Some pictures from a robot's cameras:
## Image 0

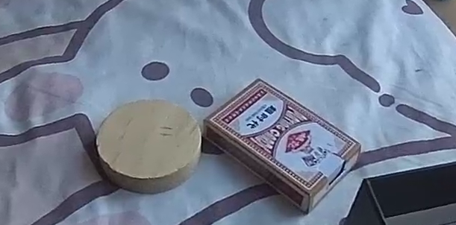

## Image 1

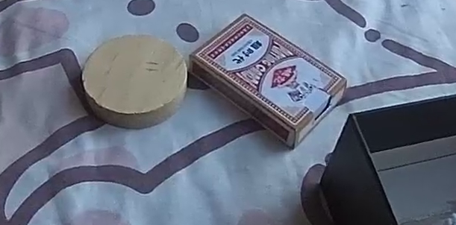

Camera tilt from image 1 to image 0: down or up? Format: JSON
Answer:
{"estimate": "up"}
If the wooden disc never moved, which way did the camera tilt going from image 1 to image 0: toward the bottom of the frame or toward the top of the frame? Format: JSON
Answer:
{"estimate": "toward the top of the frame"}
